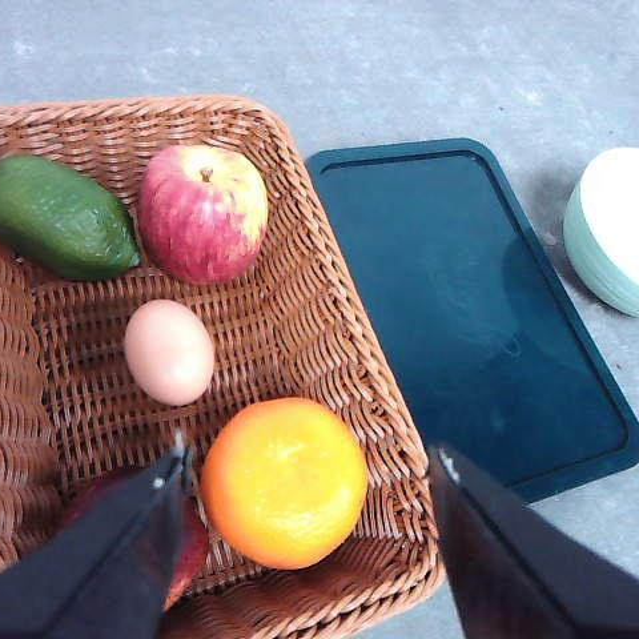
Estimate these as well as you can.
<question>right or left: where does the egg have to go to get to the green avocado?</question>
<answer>left</answer>
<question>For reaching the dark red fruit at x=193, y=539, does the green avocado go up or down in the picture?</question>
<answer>down</answer>
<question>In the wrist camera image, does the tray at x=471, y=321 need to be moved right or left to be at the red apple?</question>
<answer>left</answer>
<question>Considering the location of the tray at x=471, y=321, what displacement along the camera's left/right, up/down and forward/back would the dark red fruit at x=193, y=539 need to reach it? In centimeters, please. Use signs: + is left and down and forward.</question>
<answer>-15.8, -9.0, 16.2</answer>
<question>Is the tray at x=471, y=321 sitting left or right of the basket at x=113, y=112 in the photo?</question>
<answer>right</answer>
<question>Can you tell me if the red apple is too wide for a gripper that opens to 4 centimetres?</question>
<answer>yes</answer>
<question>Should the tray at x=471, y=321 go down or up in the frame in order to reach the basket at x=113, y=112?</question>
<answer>up</answer>
